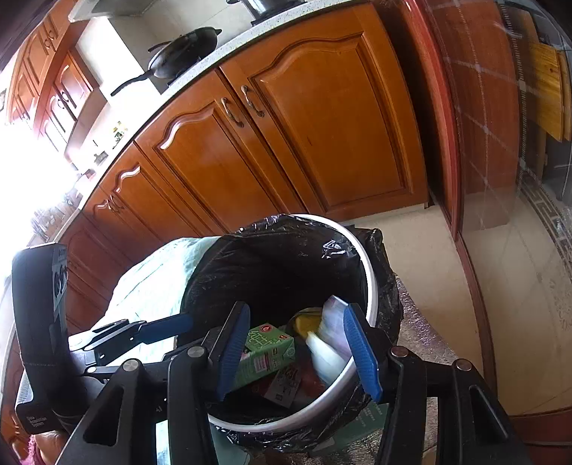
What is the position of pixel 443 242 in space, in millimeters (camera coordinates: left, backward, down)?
(-533, -655, 24)

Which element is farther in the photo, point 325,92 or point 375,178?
point 375,178

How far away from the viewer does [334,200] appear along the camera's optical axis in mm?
819

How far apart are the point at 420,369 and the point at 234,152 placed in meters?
0.769

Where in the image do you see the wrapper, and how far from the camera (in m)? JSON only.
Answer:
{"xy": [329, 351], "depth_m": 0.181}

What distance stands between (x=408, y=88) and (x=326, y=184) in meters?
0.430

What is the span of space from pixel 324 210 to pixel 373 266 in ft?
2.370

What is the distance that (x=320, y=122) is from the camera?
2.016 feet

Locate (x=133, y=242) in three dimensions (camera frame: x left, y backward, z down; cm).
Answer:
(96.6, -123.1, 4.9)

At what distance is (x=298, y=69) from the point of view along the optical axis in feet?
1.659

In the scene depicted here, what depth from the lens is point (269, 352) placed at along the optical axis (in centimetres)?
19.5

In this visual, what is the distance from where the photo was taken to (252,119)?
0.635 m

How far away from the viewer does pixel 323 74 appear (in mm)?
505

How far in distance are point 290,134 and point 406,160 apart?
1.216 ft

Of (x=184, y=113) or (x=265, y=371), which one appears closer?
(x=265, y=371)

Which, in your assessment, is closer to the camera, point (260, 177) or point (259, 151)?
point (259, 151)

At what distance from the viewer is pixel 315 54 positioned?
0.466 metres

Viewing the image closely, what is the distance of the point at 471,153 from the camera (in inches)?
14.06
